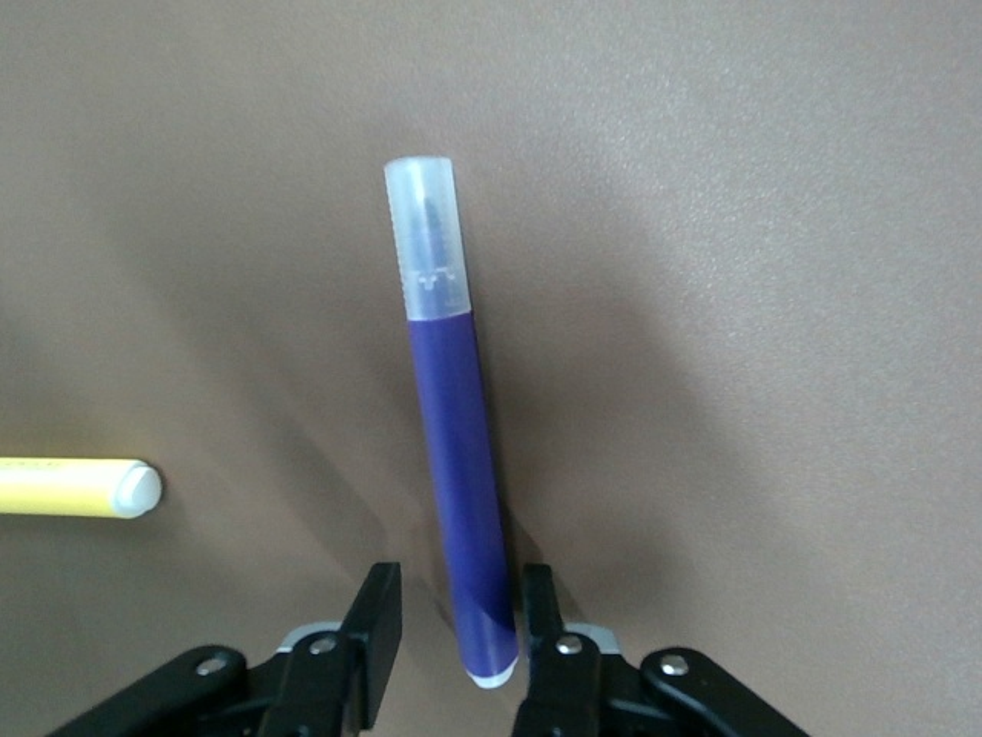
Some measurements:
real length of the dark purple pen at (459, 462) = 13.1 cm
breadth of the dark purple pen at (459, 462) = 1.5 cm
depth reading for the yellow pen at (77, 487) = 15.5 cm
